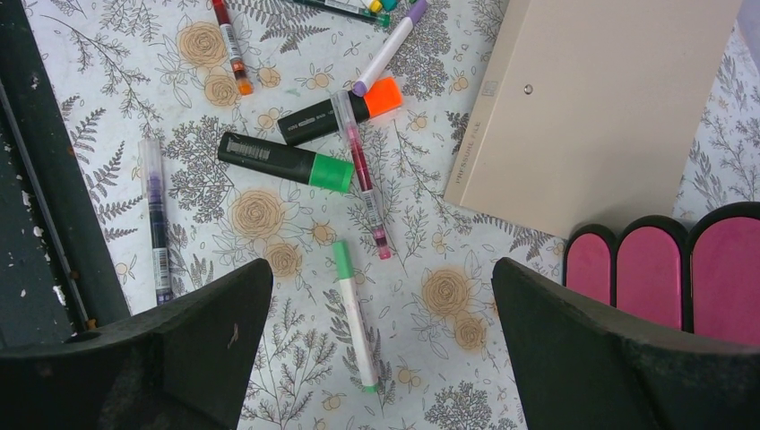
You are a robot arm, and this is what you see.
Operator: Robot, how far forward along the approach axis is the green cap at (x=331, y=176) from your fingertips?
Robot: 0.14 m
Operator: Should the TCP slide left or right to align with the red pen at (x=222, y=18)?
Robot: left
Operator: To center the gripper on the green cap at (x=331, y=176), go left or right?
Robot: left
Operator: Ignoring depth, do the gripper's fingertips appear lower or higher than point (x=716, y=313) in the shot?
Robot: higher
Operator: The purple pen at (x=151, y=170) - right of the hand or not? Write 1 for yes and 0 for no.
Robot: 0
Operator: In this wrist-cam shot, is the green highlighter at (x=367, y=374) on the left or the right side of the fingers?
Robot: left
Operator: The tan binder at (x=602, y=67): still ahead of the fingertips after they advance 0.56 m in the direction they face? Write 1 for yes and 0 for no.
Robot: 0
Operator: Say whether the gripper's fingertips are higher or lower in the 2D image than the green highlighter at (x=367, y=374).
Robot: higher
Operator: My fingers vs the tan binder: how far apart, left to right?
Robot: right by 0.19 m
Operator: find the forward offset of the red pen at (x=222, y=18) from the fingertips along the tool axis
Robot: 0.25 m
